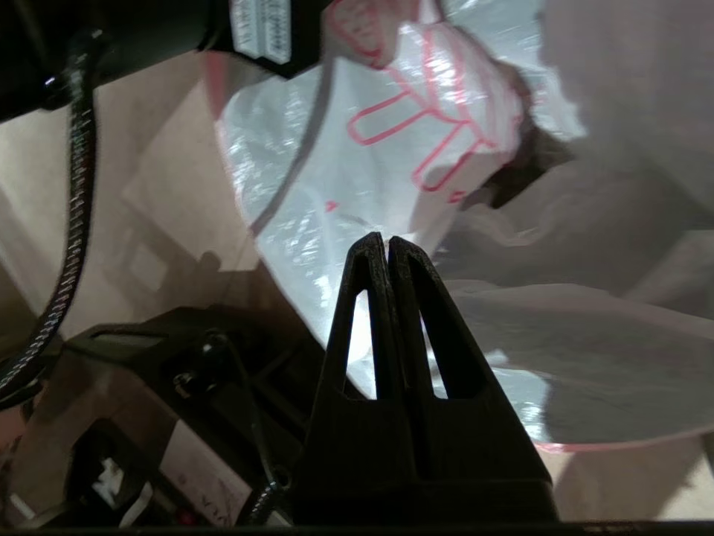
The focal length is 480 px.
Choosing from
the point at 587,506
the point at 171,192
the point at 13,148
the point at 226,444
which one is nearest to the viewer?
the point at 226,444

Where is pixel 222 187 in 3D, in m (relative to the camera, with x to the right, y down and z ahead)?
(-0.173, -0.103, 0.611)

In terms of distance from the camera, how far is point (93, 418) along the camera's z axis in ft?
1.584

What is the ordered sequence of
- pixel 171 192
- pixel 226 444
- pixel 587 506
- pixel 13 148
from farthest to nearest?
pixel 13 148 > pixel 171 192 > pixel 587 506 > pixel 226 444

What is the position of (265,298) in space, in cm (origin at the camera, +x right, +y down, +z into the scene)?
(-12.3, 4.1, 64.2)

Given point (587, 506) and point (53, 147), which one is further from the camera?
point (53, 147)

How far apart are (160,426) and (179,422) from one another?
0.097 ft

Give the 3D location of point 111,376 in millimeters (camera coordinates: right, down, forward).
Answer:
(-228, 100, 438)

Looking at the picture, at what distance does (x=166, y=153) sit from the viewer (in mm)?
631

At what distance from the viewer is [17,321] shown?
97.4 centimetres

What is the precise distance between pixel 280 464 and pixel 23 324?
2.819 ft

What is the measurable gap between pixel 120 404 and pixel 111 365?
0.131 feet

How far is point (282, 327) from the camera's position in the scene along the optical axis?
0.647 metres

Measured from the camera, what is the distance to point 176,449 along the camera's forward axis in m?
0.413

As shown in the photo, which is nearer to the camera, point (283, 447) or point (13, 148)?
point (283, 447)

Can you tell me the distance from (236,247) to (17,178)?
528mm

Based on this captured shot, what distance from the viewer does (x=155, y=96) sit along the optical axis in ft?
1.953

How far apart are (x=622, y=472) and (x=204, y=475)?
411 mm

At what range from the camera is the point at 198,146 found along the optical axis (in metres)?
0.591

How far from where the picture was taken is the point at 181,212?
0.671m

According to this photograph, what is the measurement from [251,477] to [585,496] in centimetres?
37.0

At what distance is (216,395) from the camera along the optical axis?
418 mm
